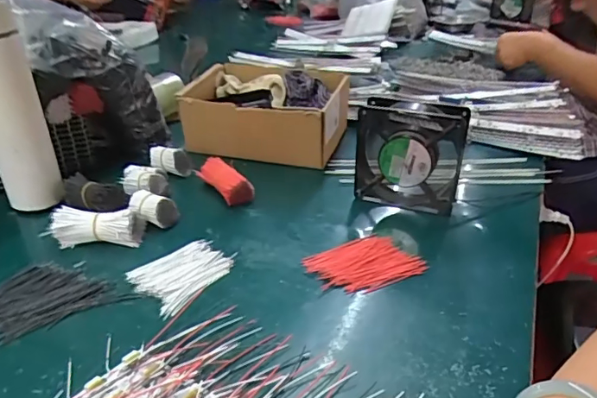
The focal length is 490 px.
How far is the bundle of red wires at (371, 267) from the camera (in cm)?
50.7
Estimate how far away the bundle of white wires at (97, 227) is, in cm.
53.5
